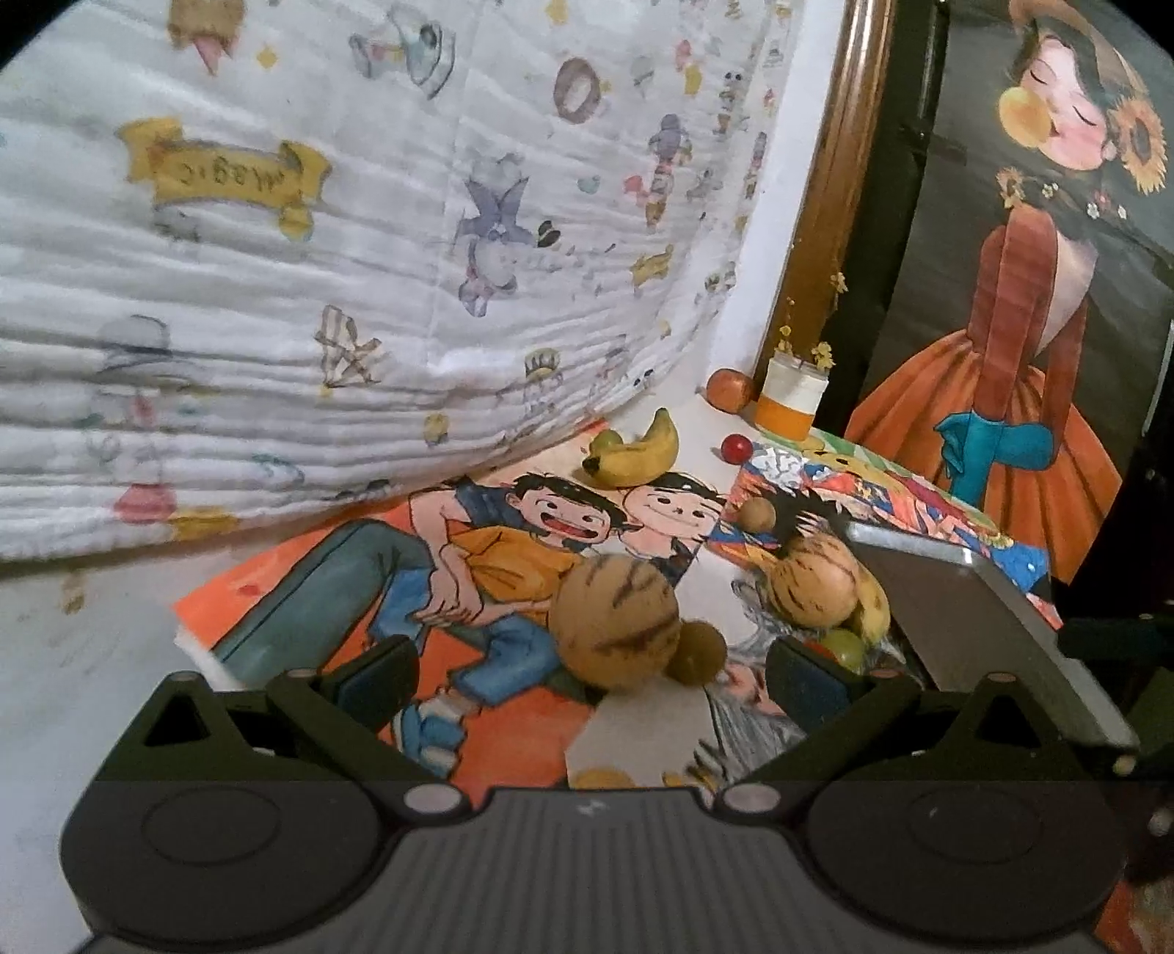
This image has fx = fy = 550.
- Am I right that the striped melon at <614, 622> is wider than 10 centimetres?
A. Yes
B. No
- B
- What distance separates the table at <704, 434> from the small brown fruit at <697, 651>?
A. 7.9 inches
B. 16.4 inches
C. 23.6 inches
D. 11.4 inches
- B
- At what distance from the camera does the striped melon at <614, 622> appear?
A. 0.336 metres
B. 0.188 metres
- B
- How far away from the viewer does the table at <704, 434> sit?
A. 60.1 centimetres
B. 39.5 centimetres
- A
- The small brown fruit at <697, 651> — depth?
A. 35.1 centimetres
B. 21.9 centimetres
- B
